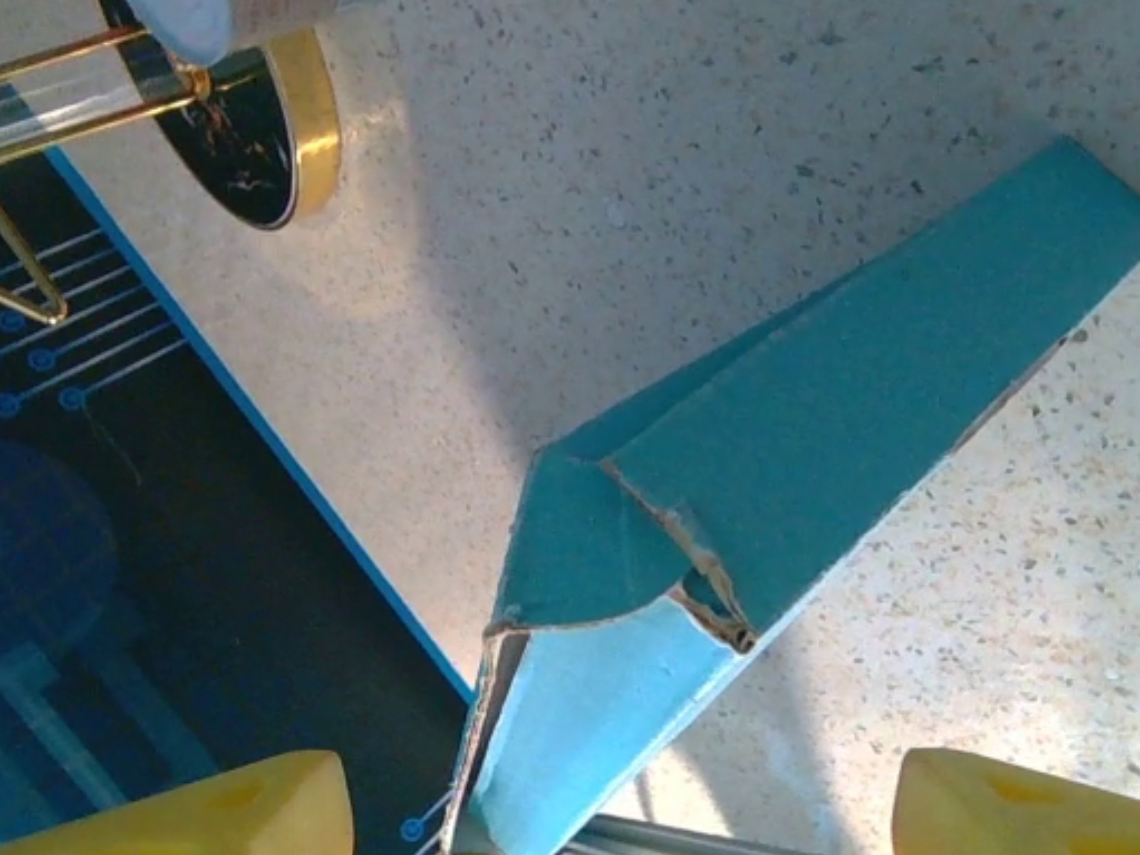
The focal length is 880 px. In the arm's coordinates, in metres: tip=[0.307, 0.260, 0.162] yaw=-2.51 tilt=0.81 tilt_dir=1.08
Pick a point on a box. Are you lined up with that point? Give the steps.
Box: pixel (828, 440)
Going straight down, the gripper lands at: (743, 669)
Gap right in the image ~ -0.011 m, after correcting for the viewing angle (in raw pixels, the point is right of the landing spot)
Gap up in the image ~ 0.009 m
Image right, in the arm's axes = (cos(yaw), sin(yaw)) = (cos(-2.51), sin(-2.51)) = (-0.807, -0.590)
Image up, in the arm's axes = (-sin(yaw), cos(yaw)) = (0.590, -0.807)
Move = gap right * image right + gap up * image up = -0.011 * (-0.807, -0.590) + 0.009 * (0.590, -0.807) = (0.014, -0.001) m
Target = tip + move = (0.307, 0.260) + (0.014, -0.001) = (0.321, 0.259) m
Length of the move = sqrt(0.014**2 + (-0.001)**2) = 0.014 m
Lined up (within 0.02 m)? 0.014 < 0.02, so yes
